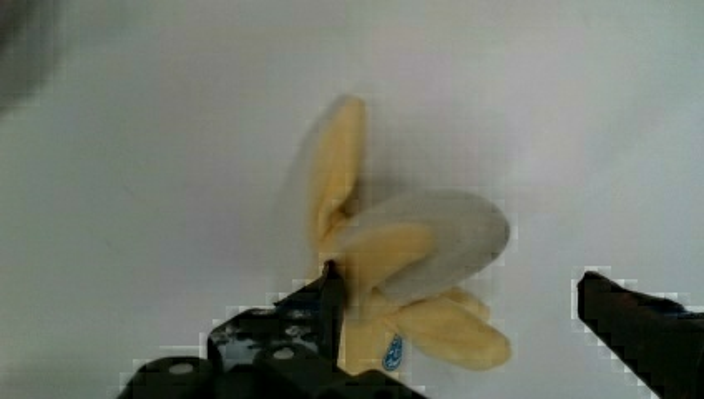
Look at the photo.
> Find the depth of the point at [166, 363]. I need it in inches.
roughly 4in
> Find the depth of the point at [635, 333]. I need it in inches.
roughly 5in
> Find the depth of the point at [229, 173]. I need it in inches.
roughly 8in
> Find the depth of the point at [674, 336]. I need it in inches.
roughly 5in
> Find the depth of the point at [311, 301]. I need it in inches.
roughly 5in
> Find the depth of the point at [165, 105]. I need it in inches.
roughly 7in
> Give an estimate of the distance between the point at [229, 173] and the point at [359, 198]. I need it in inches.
roughly 2in
